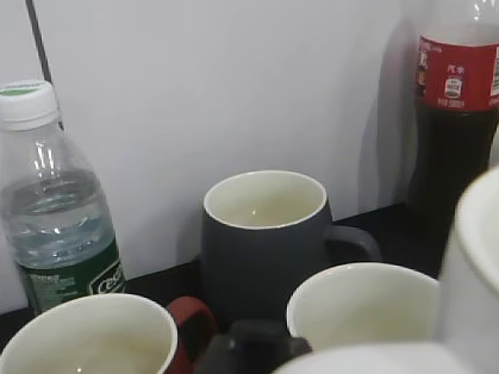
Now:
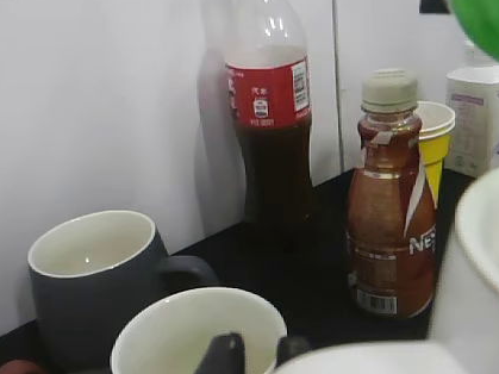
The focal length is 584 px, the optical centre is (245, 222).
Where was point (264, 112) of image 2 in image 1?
[456, 93]
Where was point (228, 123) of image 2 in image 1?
[407, 100]
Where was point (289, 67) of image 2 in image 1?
[495, 47]
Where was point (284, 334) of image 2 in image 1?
hidden
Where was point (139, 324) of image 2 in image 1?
[314, 286]
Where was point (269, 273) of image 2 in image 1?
[426, 261]
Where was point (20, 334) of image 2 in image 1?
[176, 273]
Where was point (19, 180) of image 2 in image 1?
[200, 128]
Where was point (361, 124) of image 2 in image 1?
out of view
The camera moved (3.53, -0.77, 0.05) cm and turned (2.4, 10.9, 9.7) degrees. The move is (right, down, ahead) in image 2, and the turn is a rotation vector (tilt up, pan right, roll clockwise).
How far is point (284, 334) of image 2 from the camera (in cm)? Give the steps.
In image 1: hidden, so can't triangulate
Estimated depth ≈ 26.1 cm
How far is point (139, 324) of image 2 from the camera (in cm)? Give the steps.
In image 1: (314, 286)
Lens distortion: small
With the camera's turn undone = (314, 286) rotated by (-2.4, -10.9, -9.7) degrees = (215, 307)
Disparity in x = 215 - 139 = 76 px
Pixels from centre = 215 - 245 = -30 px
Depth = (focal length · move right - pixels from centre · move ahead) / disparity = (584 · 3.53 - (-30) · 0.05) / 76 = (2061.52 - (-1.5)) / 76 = 2063.02 / 76 = 27.1 cm
